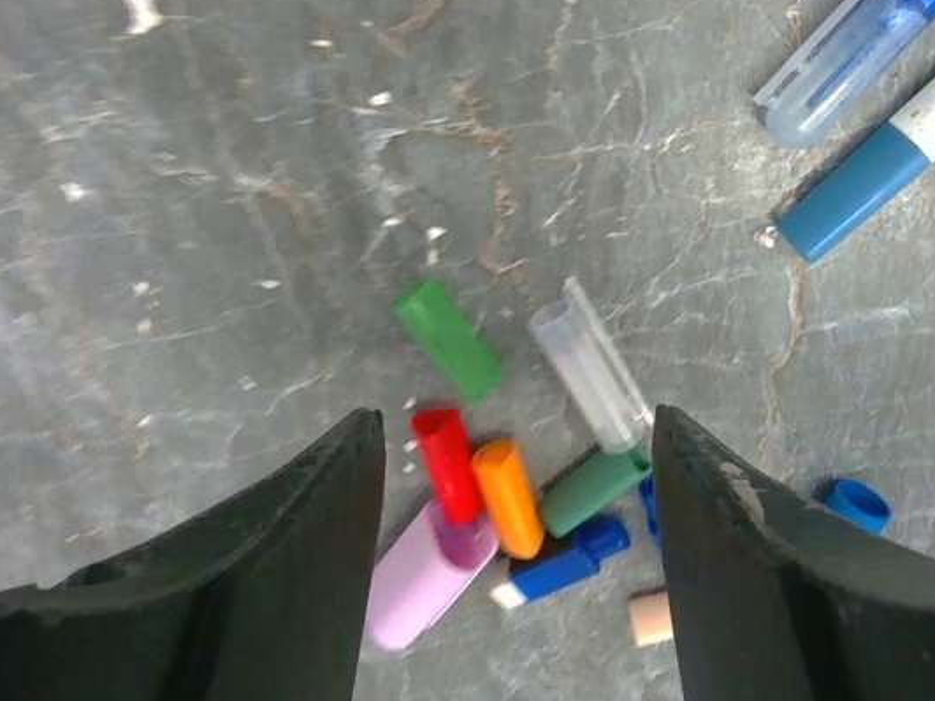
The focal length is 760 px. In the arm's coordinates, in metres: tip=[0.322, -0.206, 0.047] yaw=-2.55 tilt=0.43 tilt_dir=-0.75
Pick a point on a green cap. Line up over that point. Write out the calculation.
Green cap: at (440, 329)
Where the gripper would land: (531, 347)
Offset right in the image: about -0.021 m
Offset up in the image: about 0.005 m
Image right, in the arm's axes = (cos(yaw), sin(yaw)) = (cos(-2.55), sin(-2.55)) = (-0.830, -0.558)
Image up, in the arm's axes = (-sin(yaw), cos(yaw)) = (0.558, -0.830)
Move = offset right * image right + offset up * image up = -0.021 * (-0.830, -0.558) + 0.005 * (0.558, -0.830) = (0.020, 0.008) m
Goal = tip + move = (0.322, -0.206) + (0.020, 0.008) = (0.342, -0.198) m
Distance to move = sqrt(0.020^2 + 0.008^2) = 0.022 m
Already lined up (within 0.02 m)? 0.022 >= 0.02, so no
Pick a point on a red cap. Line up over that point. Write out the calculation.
Red cap: at (440, 431)
Where the gripper would land: (531, 347)
Offset right in the image: about -0.023 m
Offset up in the image: about -0.025 m
Image right, in the arm's axes = (cos(yaw), sin(yaw)) = (cos(-2.55), sin(-2.55)) = (-0.830, -0.558)
Image up, in the arm's axes = (-sin(yaw), cos(yaw)) = (0.558, -0.830)
Move = offset right * image right + offset up * image up = -0.023 * (-0.830, -0.558) + (-0.025) * (0.558, -0.830) = (0.005, 0.034) m
Goal = tip + move = (0.322, -0.206) + (0.005, 0.034) = (0.327, -0.172) m
Distance to move = sqrt(0.005^2 + 0.034^2) = 0.034 m
Already lined up (within 0.02 m)? 0.034 >= 0.02, so no
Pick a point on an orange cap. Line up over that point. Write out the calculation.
Orange cap: at (501, 478)
Where the gripper would land: (531, 347)
Offset right in the image: about -0.008 m
Offset up in the image: about -0.037 m
Image right, in the arm's axes = (cos(yaw), sin(yaw)) = (cos(-2.55), sin(-2.55)) = (-0.830, -0.558)
Image up, in the arm's axes = (-sin(yaw), cos(yaw)) = (0.558, -0.830)
Move = offset right * image right + offset up * image up = -0.008 * (-0.830, -0.558) + (-0.037) * (0.558, -0.830) = (-0.014, 0.035) m
Goal = tip + move = (0.322, -0.206) + (-0.014, 0.035) = (0.308, -0.171) m
Distance to move = sqrt((-0.014)^2 + 0.035^2) = 0.038 m
Already lined up (within 0.02 m)? 0.038 >= 0.02, so no
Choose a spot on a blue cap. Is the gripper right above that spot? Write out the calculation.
Blue cap: at (884, 162)
Where the gripper would land: (531, 347)
Offset right in the image: about 0.071 m
Offset up in the image: about 0.045 m
Image right, in the arm's axes = (cos(yaw), sin(yaw)) = (cos(-2.55), sin(-2.55)) = (-0.830, -0.558)
Image up, in the arm's axes = (-sin(yaw), cos(yaw)) = (0.558, -0.830)
Move = offset right * image right + offset up * image up = 0.071 * (-0.830, -0.558) + 0.045 * (0.558, -0.830) = (-0.034, -0.077) m
Goal = tip + move = (0.322, -0.206) + (-0.034, -0.077) = (0.288, -0.283) m
Distance to move = sqrt((-0.034)^2 + (-0.077)^2) = 0.084 m
Lined up (within 0.02 m)? 0.084 >= 0.02, so no
